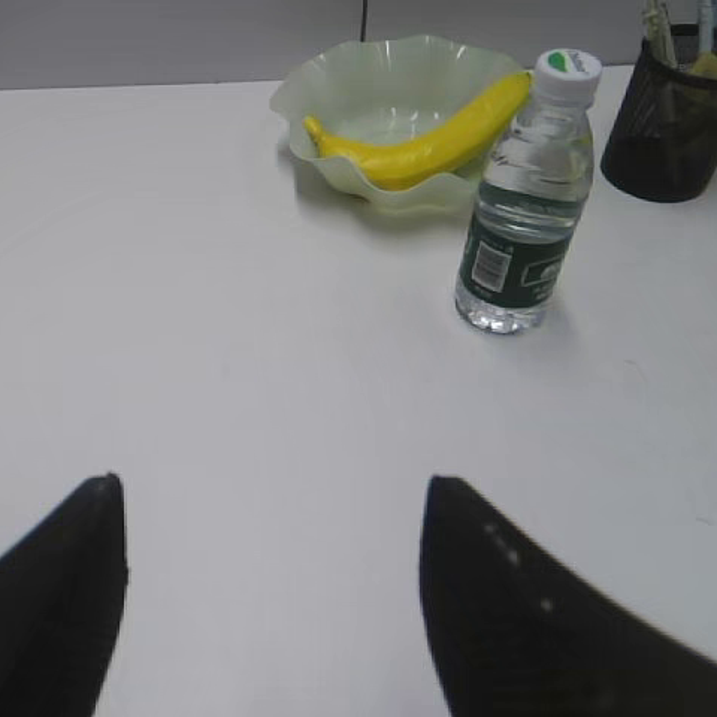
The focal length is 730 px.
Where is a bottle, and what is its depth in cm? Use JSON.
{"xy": [538, 175], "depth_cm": 39.2}
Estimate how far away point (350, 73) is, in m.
0.630
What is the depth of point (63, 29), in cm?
66.5
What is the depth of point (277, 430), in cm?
42.6
